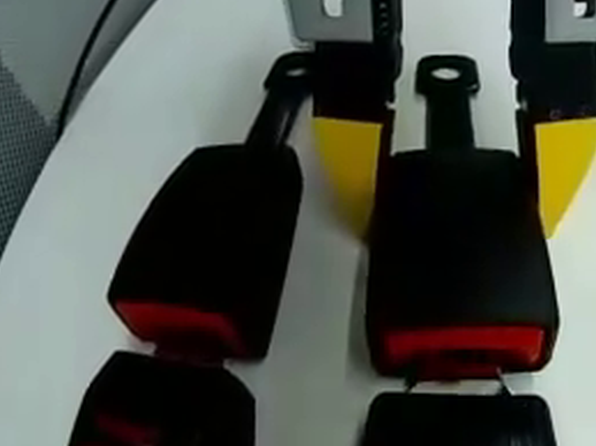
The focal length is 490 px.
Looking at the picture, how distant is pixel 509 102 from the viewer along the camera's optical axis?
0.675 ft

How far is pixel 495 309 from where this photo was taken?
0.115m

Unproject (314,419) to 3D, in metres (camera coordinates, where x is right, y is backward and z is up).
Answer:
(0.003, -0.141, -0.060)

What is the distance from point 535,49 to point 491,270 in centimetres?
6.4

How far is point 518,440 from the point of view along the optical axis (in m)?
0.100

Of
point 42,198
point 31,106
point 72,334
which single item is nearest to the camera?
point 72,334

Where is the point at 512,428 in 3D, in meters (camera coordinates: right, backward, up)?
(0.050, -0.103, -0.050)

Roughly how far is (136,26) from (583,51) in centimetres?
31.5

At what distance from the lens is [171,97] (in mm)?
264

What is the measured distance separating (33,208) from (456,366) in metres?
0.228

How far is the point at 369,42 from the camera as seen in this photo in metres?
0.126

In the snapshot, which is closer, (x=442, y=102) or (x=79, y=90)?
(x=442, y=102)

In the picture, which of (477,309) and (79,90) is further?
(79,90)

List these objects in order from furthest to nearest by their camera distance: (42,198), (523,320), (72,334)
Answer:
(42,198), (72,334), (523,320)

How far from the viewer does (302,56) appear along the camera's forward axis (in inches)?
9.41

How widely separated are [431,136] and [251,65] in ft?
0.423

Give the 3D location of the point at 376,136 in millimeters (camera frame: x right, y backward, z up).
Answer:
(22, -139, 25)

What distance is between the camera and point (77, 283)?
0.199 metres

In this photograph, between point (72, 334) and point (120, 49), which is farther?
point (120, 49)

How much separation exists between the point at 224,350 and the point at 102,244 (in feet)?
0.318

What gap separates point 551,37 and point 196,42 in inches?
9.24

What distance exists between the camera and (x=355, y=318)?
0.159m

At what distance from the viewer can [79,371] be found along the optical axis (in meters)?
0.173
